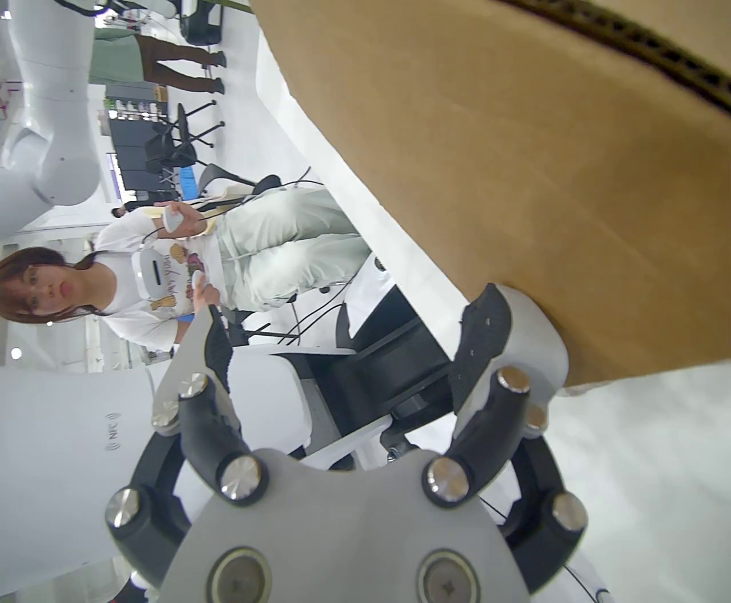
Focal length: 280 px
In camera coordinates, point column 490, row 285 has a depth of 0.102 m.
The depth of point column 152, row 466 is 0.068 m.
The estimated distance from point column 411, row 552 to point column 152, row 466 is 0.067 m.
The camera is separated from point column 118, row 384 by 0.303 m.
Of point column 77, row 446 and point column 213, row 341, the more distant from the viewpoint is point column 77, row 446.
Point column 576, row 436 is farther from the camera than point column 411, row 552 by 0.143 m.
